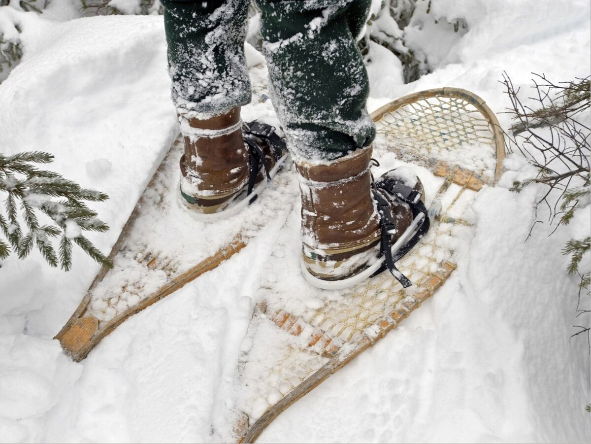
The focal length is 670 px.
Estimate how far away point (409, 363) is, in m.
1.11
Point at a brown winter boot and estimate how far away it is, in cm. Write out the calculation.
Pixel: (348, 216)
Endpoints: (319, 286), (370, 148)
Apparent size = √((370 − 319)² + (286 − 148)²) = 147 px
Real size ≈ 26.4 cm
Depth = focal length × real size ÷ apparent size = 670 × 26.4 ÷ 147 = 120.3 cm
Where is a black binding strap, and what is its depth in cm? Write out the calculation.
Pixel: (389, 222)
Endpoints: (398, 181), (402, 286)
Apparent size = √((402 − 398)² + (286 − 181)²) = 105 px
Real size ≈ 20.1 cm
Depth = focal length × real size ÷ apparent size = 670 × 20.1 ÷ 105 = 128.3 cm
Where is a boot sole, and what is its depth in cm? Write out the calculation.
Pixel: (366, 271)
Endpoints: (315, 286), (423, 218)
Apparent size = √((423 − 315)² + (286 − 218)²) = 128 px
Real size ≈ 23.9 cm
Depth = focal length × real size ÷ apparent size = 670 × 23.9 ÷ 128 = 125.1 cm
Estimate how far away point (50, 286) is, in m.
1.23
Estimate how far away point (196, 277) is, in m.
1.27
